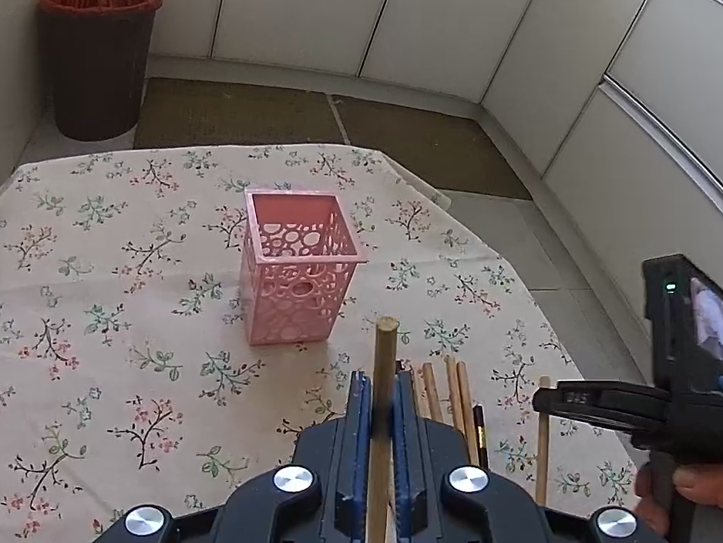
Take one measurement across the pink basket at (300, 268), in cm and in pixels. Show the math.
True size: about 12.2 cm
Edges: (300, 343), (305, 190)
Size in the image = sqrt((305 - 300)^2 + (343 - 190)^2) = 153 px
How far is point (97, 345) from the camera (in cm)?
31.6
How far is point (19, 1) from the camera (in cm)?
56.2
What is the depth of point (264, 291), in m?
0.324
